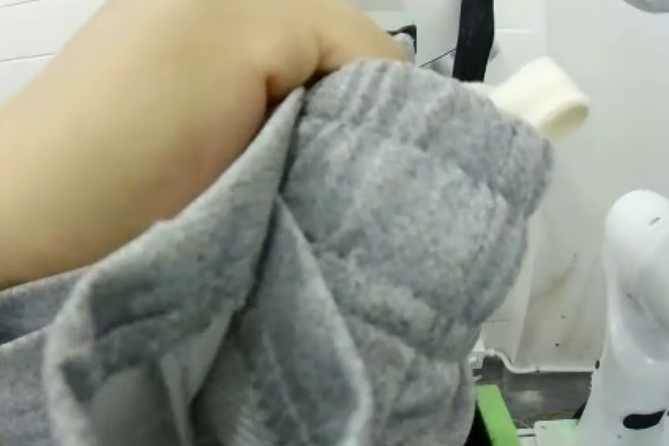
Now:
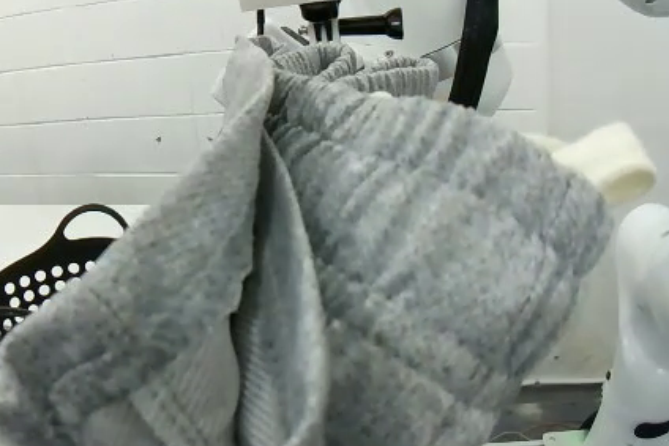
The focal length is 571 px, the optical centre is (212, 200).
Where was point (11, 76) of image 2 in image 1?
[11, 65]
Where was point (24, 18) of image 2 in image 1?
[23, 7]
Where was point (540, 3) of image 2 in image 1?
out of view
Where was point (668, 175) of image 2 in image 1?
out of view
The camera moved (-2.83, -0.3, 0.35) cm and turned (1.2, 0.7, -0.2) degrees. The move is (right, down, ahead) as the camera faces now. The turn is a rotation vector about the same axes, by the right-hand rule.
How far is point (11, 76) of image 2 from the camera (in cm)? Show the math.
Match in image 1: (11, 65)
Lens distortion: too large to triangulate
Estimated depth ≈ 185.6 cm
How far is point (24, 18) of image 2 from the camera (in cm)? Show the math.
Match in image 1: (23, 7)
Lens distortion: too large to triangulate
Estimated depth ≈ 179.0 cm
